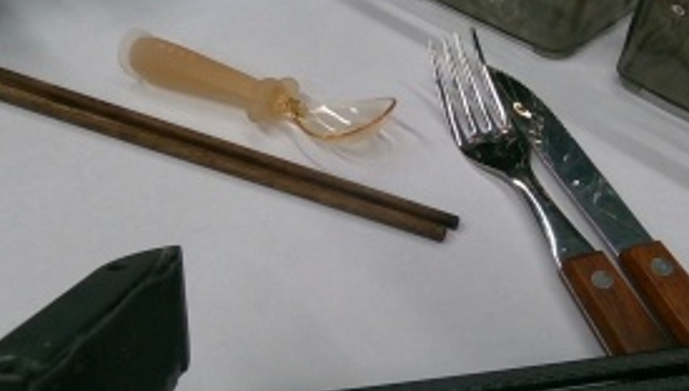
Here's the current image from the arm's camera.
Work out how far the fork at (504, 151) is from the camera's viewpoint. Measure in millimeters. about 188 millimeters
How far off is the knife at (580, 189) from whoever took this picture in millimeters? about 171 millimeters
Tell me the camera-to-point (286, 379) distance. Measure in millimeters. about 143 millimeters
